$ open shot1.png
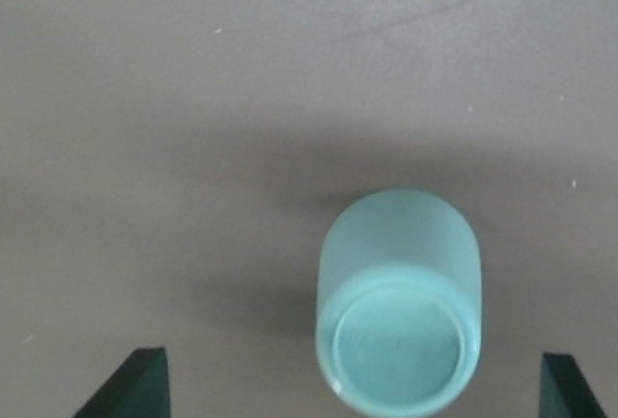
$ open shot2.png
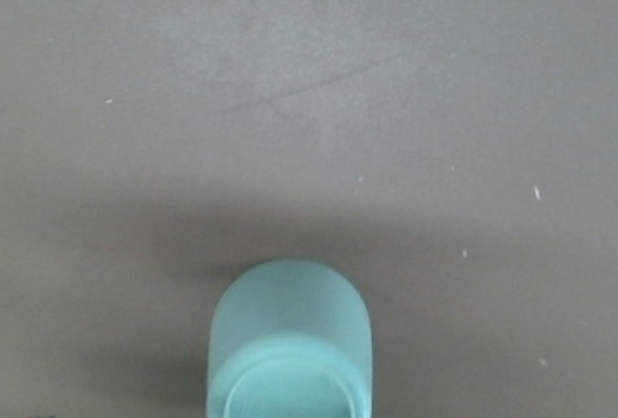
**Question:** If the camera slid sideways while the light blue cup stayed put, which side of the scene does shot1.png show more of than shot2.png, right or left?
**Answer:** left

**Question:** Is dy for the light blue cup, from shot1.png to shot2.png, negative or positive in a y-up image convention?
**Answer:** negative

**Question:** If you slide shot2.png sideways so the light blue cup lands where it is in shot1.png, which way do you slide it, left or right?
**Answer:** right

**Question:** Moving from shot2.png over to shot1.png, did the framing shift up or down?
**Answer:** down

